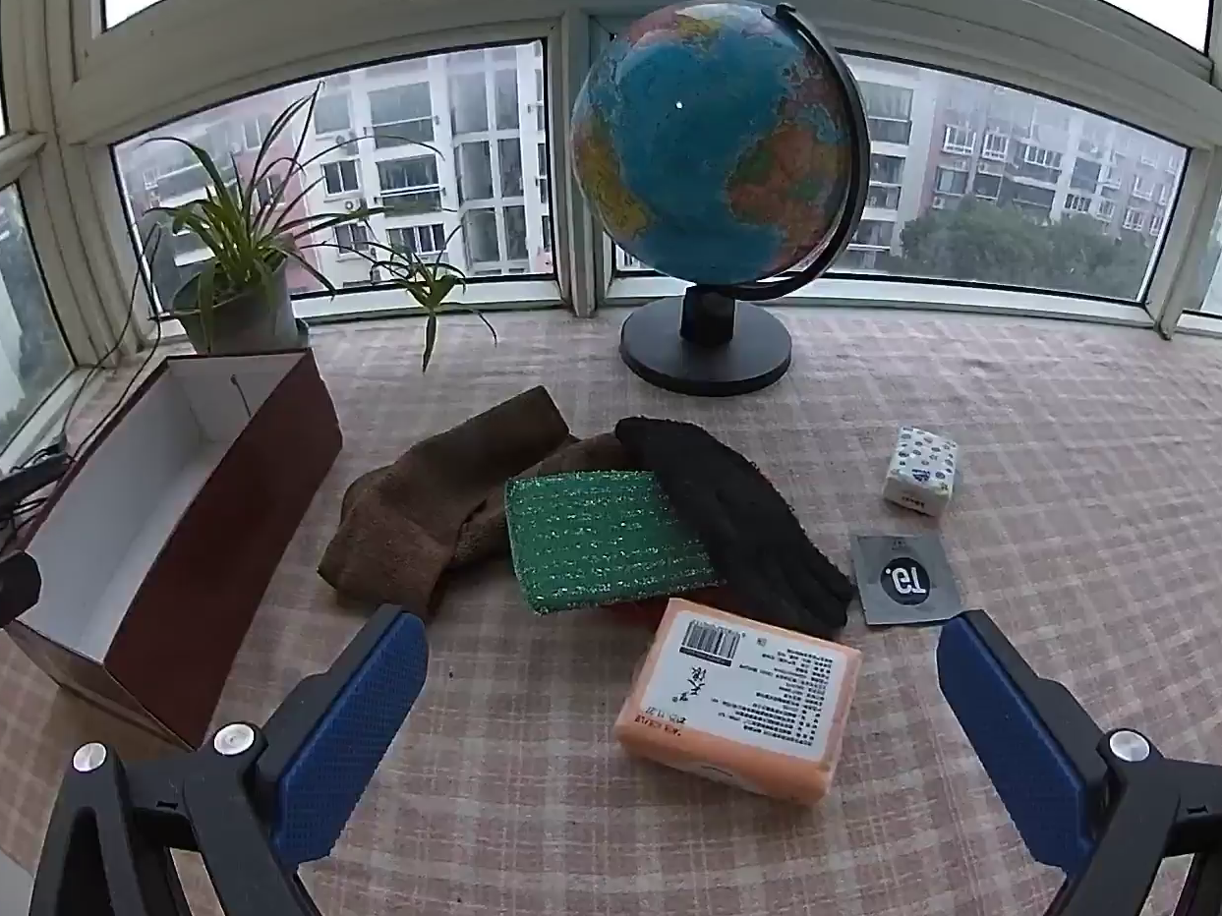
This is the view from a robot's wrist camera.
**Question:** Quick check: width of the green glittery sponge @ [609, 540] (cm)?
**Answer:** 9.9 cm

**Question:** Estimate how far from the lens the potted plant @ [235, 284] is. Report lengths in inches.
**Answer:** 20.0 in

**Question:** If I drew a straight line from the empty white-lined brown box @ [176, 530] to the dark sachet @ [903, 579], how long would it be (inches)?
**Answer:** 18.6 in

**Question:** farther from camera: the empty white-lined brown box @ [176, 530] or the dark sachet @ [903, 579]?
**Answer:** the dark sachet

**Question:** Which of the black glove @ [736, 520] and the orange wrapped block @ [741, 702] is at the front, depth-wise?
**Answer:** the orange wrapped block

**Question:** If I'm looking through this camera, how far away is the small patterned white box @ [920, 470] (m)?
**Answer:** 0.442 m

